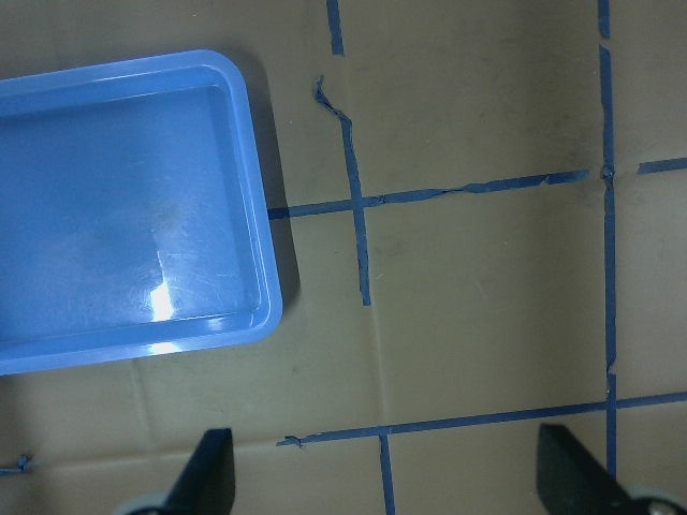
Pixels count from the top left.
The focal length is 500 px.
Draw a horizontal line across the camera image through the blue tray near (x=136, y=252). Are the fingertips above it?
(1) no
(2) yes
1
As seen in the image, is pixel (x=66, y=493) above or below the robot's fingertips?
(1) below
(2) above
1
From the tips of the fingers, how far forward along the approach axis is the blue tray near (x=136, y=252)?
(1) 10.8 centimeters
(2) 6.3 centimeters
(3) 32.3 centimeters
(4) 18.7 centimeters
3
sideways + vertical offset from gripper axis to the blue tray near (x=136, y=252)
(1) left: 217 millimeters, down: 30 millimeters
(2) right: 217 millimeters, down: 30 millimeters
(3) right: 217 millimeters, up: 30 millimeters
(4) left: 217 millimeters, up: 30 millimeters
4
